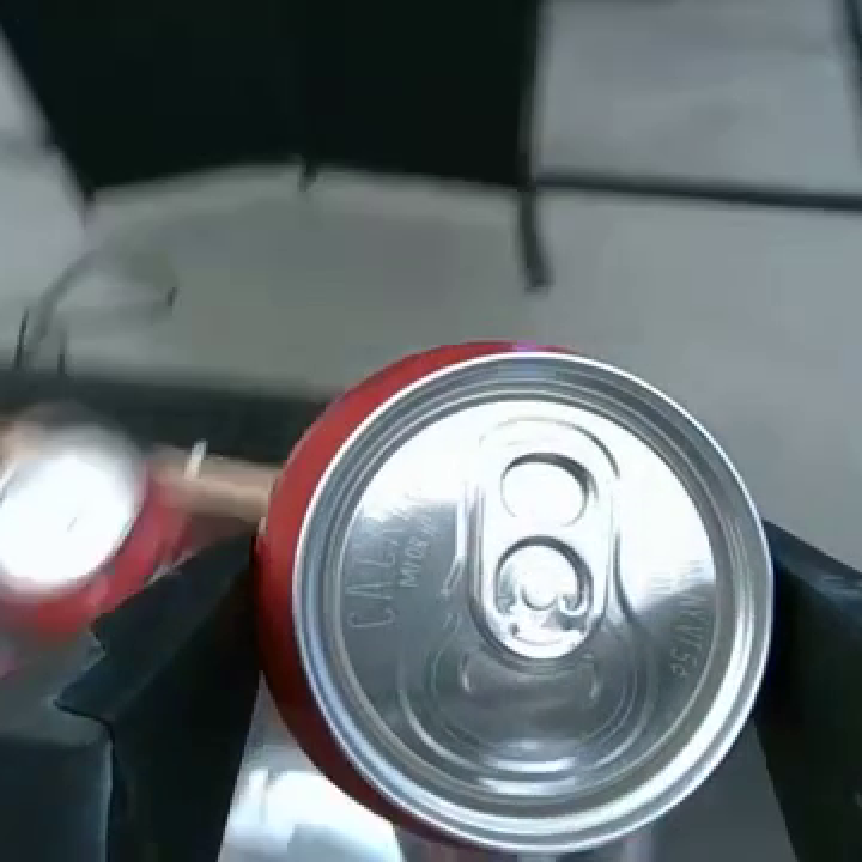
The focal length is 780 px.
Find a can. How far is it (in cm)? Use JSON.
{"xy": [513, 547], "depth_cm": 8.9}
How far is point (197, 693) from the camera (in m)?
0.08
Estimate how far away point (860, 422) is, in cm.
126.4
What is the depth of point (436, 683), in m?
0.09
